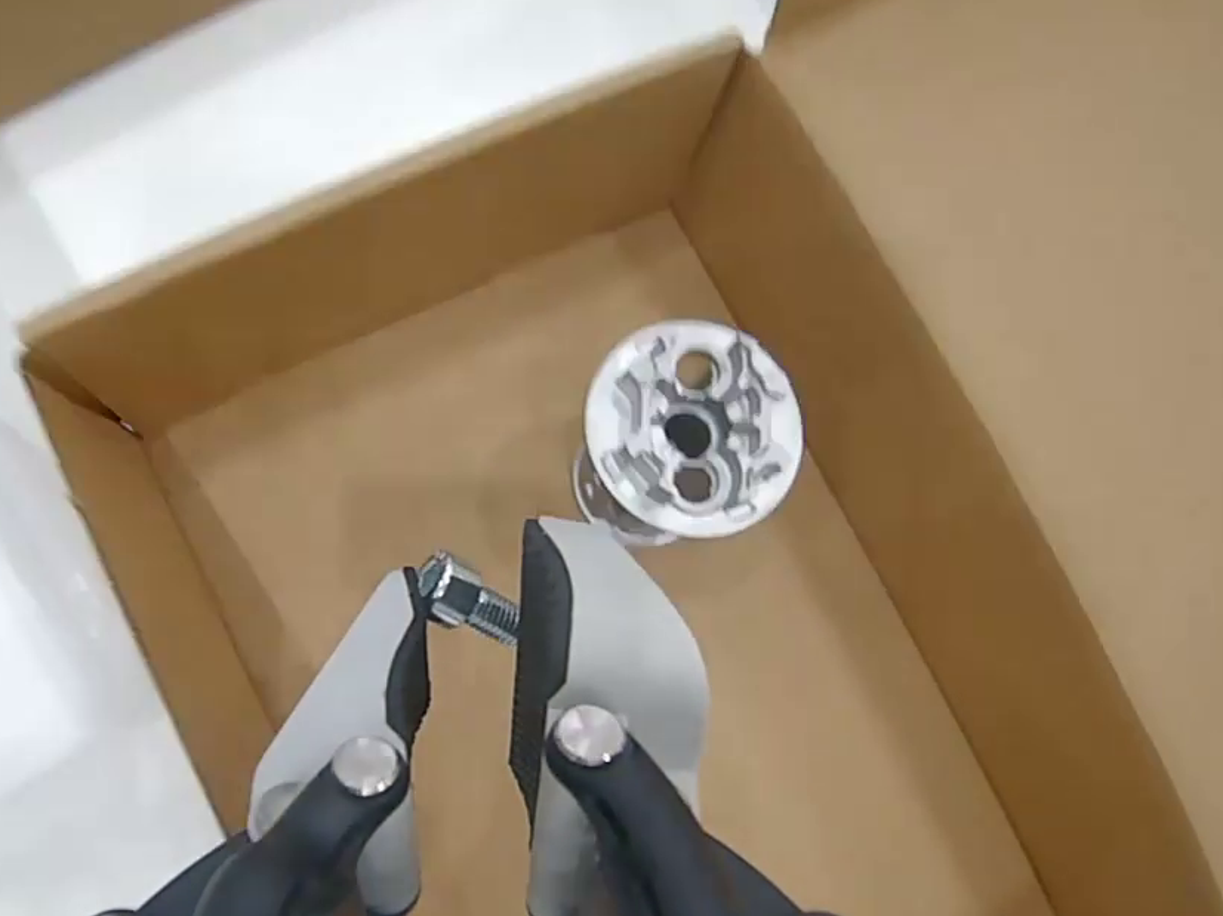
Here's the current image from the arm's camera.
Prompt: will need to grip the round metal hub at column 690, row 421, how wide is it
In centimeters, please. Use a full sentence.
Response: A grasp on the round metal hub at column 690, row 421 requires a jaw opening of about 5.5 centimetres.

